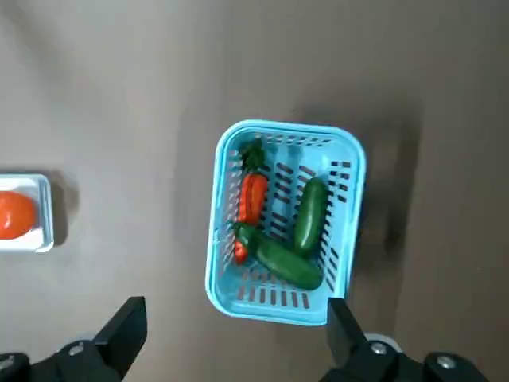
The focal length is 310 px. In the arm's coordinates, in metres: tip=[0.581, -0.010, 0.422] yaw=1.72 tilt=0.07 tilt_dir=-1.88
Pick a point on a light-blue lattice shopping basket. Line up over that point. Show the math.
Light-blue lattice shopping basket: pixel (351, 208)
Spot straight below the gripper: (265, 202)
Error right in the picture ≈ 0.122 m
Error up in the picture ≈ 0.009 m
Picture right, in the arm's axes = (cos(yaw), sin(yaw)) = (cos(1.72), sin(1.72)) = (-0.149, 0.989)
Picture up, in the arm's axes = (-sin(yaw), cos(yaw)) = (-0.989, -0.149)
Move = error right × picture right + error up × picture up = 0.122 × (-0.149, 0.989) + 0.009 × (-0.989, -0.149) = (-0.027, 0.119) m
Target = tip + move = (0.581, -0.010) + (-0.027, 0.119) = (0.554, 0.109) m
Distance to move = √((-0.027)² + 0.119²) = 0.122 m
Lined up already (within 0.02 m)? 0.122 ≥ 0.02, so no
